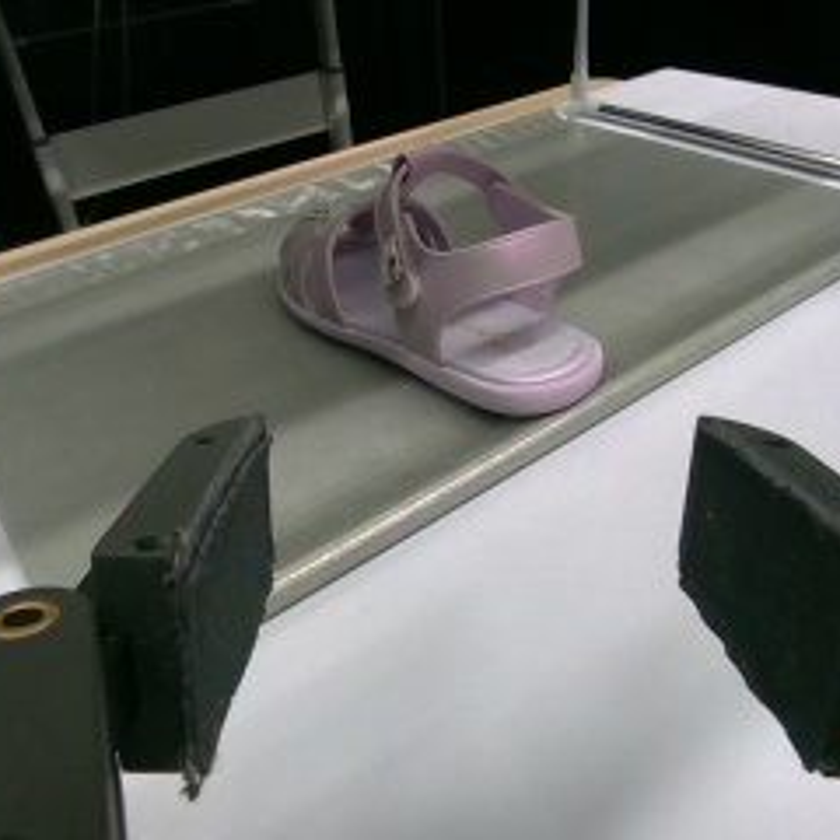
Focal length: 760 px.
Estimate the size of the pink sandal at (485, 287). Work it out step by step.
True size ≈ 11.3 cm
Edge pixels: (338, 217), (591, 337)
Size in pixels = sqrt((591 - 338)^2 + (337 - 217)^2) = 280 px
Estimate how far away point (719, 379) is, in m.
0.278
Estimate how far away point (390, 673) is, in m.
0.190
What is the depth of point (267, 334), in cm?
32.8
